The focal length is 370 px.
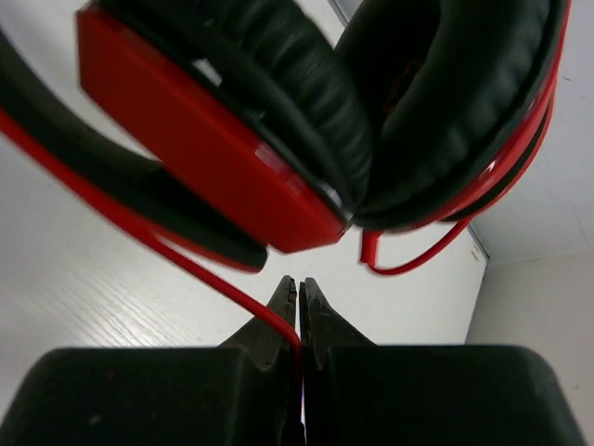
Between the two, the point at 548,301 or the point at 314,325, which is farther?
the point at 548,301

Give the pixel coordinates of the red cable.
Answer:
(186, 265)

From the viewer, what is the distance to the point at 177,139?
85mm

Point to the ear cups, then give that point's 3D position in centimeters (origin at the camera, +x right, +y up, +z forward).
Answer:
(278, 139), at (-0.5, 2.0, 8.3)

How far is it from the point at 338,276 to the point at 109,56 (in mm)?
394

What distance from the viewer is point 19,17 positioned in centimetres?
27.5

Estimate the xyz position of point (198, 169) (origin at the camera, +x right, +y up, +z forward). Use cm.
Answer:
(-2.5, 1.4, 9.0)

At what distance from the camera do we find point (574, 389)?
20.97 inches

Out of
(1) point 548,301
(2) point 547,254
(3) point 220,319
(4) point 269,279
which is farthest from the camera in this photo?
(2) point 547,254

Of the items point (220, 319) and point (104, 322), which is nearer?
point (104, 322)

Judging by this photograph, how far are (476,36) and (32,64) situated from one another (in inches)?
12.59

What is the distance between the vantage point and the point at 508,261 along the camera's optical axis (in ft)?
2.562

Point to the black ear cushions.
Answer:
(445, 102)

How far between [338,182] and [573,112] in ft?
2.040

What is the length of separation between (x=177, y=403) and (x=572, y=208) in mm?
784

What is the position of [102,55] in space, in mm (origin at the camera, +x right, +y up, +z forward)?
(-43, 37, 79)

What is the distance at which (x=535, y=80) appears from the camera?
0.282ft

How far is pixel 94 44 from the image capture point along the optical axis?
0.078m

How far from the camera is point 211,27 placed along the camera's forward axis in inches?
2.81

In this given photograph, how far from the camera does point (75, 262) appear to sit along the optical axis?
0.895ft
